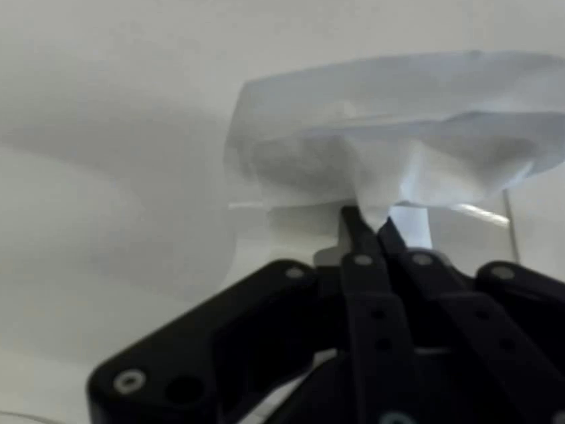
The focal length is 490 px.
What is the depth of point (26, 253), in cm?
19.8
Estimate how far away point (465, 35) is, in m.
0.213
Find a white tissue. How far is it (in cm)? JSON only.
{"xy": [419, 130], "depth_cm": 15.6}
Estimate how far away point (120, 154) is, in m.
0.195
